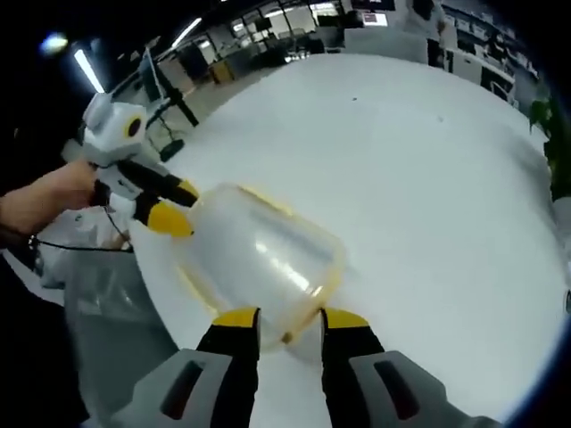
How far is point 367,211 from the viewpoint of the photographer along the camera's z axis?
0.727 feet

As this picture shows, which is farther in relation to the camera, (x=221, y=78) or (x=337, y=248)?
(x=221, y=78)

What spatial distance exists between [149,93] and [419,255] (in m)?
1.022

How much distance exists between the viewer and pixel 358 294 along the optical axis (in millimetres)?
179

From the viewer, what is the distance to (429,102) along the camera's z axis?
302mm

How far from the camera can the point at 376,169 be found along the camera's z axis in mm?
248

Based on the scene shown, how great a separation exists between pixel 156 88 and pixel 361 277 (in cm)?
80.4

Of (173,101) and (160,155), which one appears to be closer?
(160,155)

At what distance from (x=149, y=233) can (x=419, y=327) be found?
49.5 centimetres

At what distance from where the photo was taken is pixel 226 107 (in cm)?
57.3

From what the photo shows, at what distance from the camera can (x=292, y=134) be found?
347mm

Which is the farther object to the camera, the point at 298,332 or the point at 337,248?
the point at 337,248

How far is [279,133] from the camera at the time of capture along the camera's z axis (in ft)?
1.186

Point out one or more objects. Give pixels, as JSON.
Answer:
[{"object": "container", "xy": [259, 260]}]

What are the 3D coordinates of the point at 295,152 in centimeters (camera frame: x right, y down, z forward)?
(1.4, -11.9, 31.5)

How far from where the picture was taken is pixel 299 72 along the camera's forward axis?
59.1cm

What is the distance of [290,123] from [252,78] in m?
4.008

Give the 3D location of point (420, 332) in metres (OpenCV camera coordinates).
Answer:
(0.138, 0.117, 0.134)
